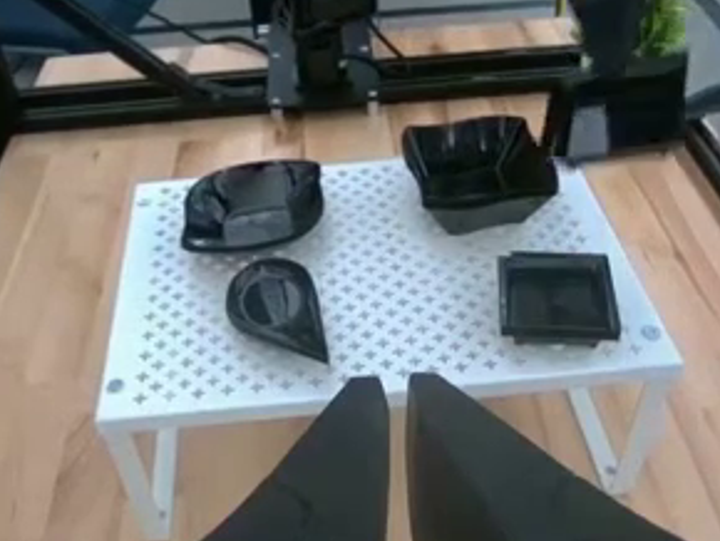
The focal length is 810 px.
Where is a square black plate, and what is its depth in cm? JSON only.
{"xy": [557, 286], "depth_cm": 45.9}
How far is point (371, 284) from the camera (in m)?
0.493
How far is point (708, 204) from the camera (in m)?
0.741
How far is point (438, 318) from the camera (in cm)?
46.7
